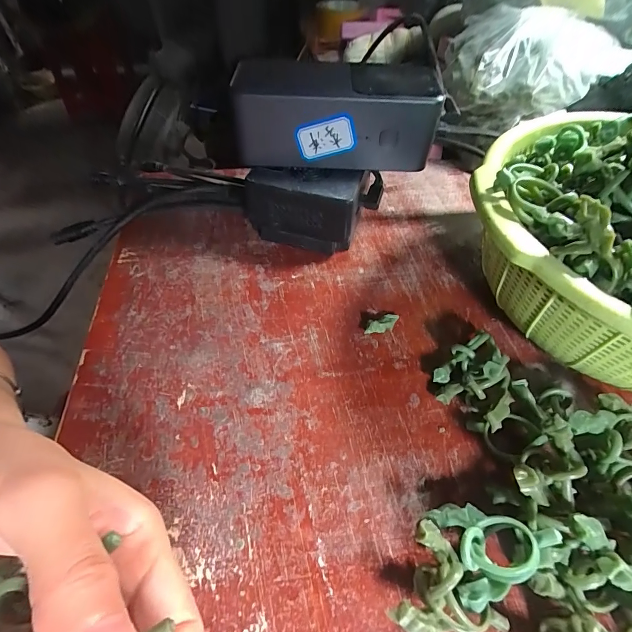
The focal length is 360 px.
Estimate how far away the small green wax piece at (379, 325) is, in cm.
22.6
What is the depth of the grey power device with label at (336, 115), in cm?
23.7
